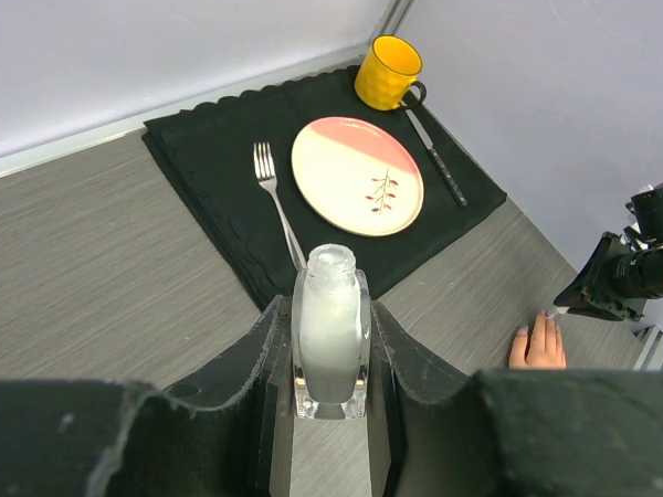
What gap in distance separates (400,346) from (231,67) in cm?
64.4

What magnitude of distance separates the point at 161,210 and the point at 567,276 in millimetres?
638

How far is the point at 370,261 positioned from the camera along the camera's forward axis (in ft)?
1.904

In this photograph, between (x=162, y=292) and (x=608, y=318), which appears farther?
(x=608, y=318)

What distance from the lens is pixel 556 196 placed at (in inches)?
29.47

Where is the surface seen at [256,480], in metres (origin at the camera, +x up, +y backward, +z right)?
(-0.038, -0.069, -0.012)

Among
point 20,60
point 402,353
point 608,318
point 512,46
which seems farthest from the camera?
point 512,46

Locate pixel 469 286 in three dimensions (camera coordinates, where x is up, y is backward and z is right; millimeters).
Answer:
(-56, -632, 202)

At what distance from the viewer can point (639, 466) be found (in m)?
0.029

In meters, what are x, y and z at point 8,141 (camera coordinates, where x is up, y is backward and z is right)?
(0.121, -0.496, -0.368)

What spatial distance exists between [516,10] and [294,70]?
36.0 cm

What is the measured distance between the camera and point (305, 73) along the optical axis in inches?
28.79

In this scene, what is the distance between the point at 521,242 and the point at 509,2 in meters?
0.376

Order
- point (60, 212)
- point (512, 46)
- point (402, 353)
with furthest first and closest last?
point (512, 46)
point (60, 212)
point (402, 353)

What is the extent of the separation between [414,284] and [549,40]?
0.426 m

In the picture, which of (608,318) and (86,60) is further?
(608,318)

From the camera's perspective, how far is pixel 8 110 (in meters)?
0.467

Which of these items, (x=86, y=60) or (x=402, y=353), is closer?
(x=402, y=353)

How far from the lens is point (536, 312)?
656 mm

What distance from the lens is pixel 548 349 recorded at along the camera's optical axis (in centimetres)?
59.6

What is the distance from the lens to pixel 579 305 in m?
0.563

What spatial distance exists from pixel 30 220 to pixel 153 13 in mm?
263

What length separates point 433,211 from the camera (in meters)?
0.664
